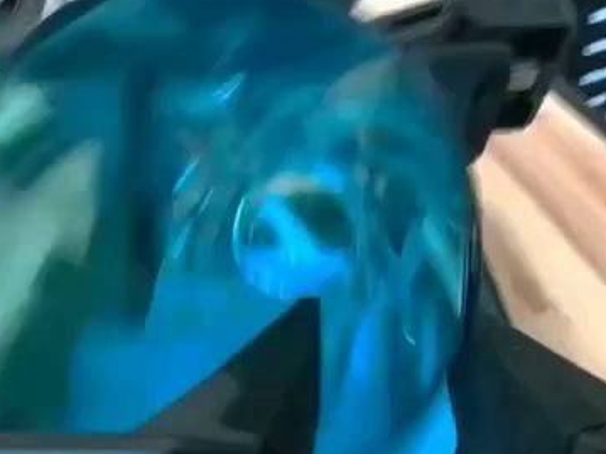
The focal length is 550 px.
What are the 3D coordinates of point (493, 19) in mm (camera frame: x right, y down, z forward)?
(56, -61, 157)

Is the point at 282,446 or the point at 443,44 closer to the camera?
the point at 282,446

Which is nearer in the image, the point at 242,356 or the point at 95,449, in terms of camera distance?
the point at 95,449

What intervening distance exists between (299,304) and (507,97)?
130 millimetres

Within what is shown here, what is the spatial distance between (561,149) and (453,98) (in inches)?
13.29

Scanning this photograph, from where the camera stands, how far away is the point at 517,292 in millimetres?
365

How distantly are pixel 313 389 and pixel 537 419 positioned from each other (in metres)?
0.035

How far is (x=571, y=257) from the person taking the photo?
0.375m

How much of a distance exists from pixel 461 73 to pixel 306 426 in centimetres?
12.0

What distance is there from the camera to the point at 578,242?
383 mm

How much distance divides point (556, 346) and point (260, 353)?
0.307m

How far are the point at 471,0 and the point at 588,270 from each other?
27.0cm

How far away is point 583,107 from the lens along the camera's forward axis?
19.20 inches

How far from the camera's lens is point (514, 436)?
72mm

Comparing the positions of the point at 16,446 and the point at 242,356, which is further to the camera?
the point at 242,356

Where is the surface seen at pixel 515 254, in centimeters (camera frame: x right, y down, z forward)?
(15.5, 2.0, 38.9)

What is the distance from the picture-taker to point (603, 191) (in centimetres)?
41.2

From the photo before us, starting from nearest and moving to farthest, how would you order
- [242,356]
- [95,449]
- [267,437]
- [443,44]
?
[95,449]
[267,437]
[242,356]
[443,44]

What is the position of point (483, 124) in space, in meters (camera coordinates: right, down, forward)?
(0.062, -0.036, 0.185)

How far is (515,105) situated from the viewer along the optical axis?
19.2 centimetres

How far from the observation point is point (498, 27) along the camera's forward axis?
15.7cm

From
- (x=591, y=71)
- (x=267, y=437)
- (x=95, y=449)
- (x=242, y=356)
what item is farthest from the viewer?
(x=591, y=71)

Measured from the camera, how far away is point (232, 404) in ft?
0.210
